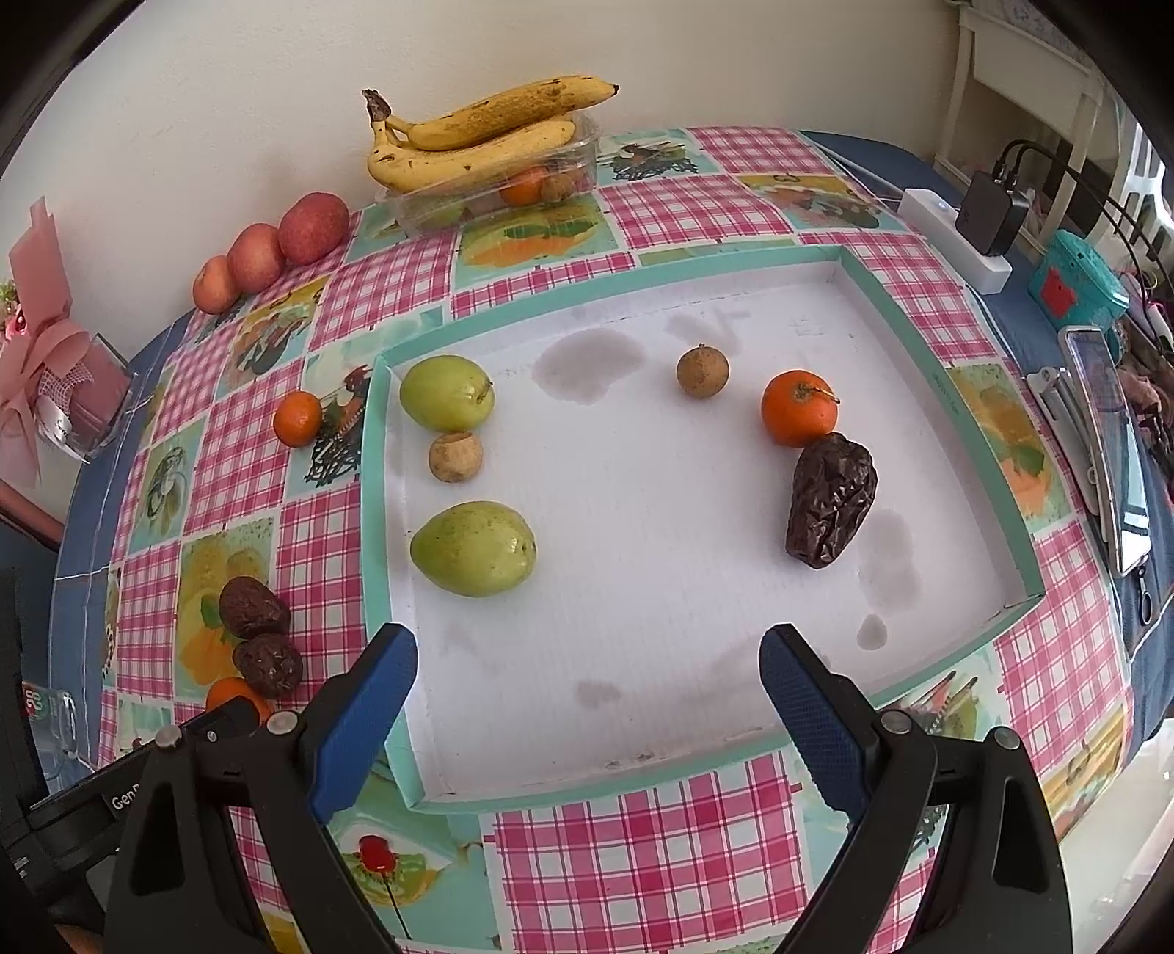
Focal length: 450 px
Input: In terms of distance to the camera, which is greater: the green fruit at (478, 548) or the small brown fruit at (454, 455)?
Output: the small brown fruit
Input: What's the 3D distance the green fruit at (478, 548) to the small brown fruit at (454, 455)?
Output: 0.058 m
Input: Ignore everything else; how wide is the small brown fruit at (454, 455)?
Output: 0.026 m
